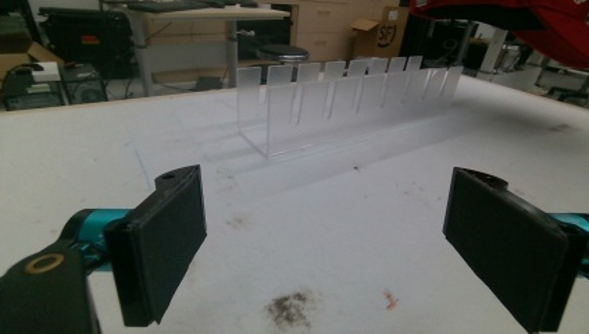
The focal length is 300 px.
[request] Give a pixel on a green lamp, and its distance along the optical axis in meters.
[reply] not found
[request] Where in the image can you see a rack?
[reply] (x=347, y=98)
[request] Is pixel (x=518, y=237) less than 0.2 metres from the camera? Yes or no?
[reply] yes
